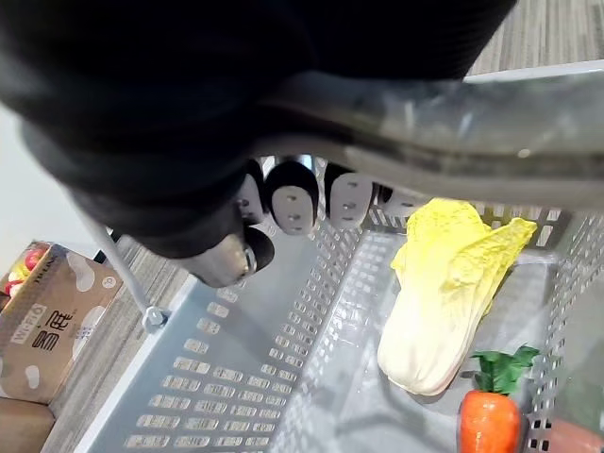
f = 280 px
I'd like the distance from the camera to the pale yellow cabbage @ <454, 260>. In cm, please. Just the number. 26.8
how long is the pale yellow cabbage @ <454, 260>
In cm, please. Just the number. 17.8
